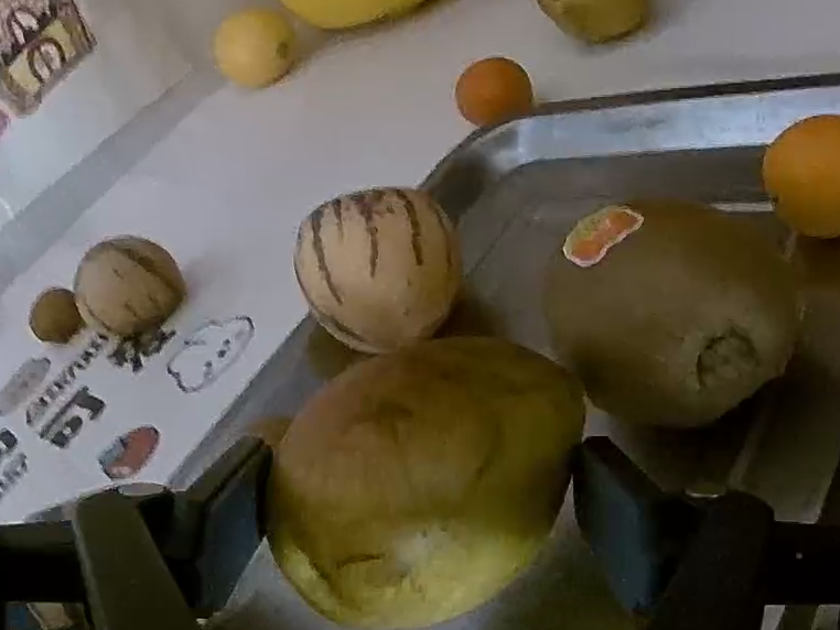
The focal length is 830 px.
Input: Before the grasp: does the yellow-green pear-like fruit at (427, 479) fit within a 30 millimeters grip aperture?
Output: No
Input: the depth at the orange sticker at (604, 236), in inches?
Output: From the lens, the orange sticker at (604, 236) is about 7.0 inches away.
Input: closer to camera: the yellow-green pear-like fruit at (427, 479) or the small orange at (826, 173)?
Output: The yellow-green pear-like fruit at (427, 479) and the small orange at (826, 173) differ in depth, and the closer of them is the yellow-green pear-like fruit.
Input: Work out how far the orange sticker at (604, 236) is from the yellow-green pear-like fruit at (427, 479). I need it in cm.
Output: The straight-line distance between the orange sticker at (604, 236) and the yellow-green pear-like fruit at (427, 479) is 8.0 centimeters.
